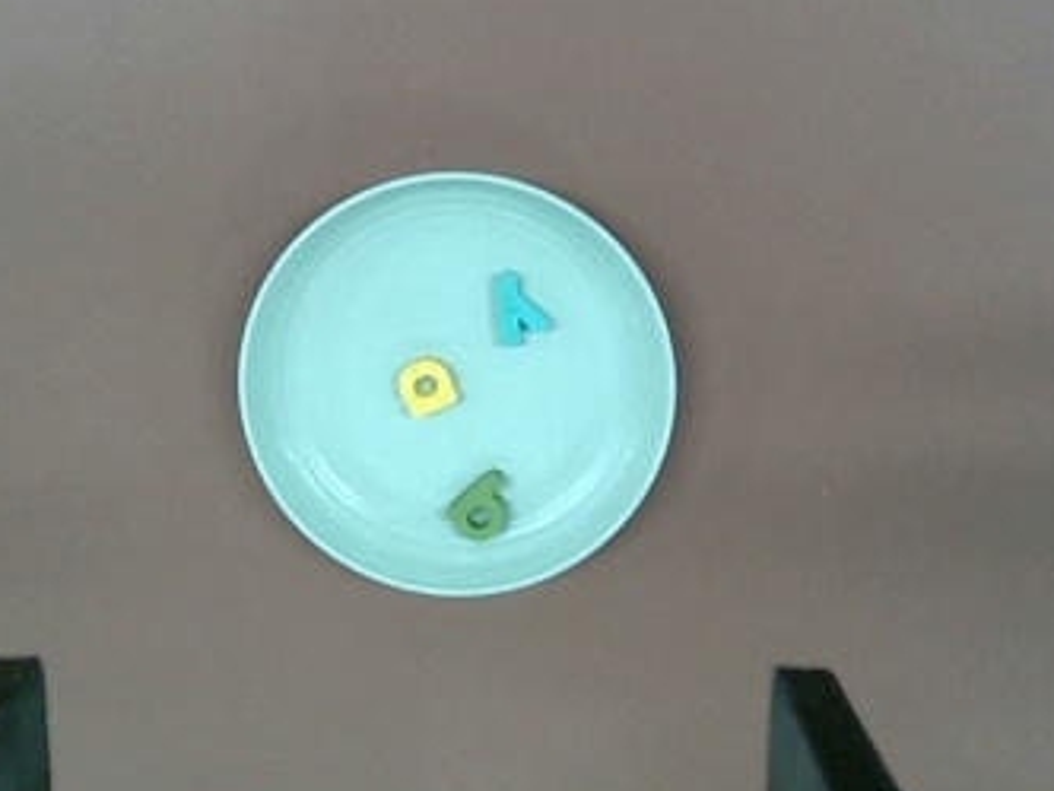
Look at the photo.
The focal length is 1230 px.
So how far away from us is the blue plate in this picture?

around 22.3 inches

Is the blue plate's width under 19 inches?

yep

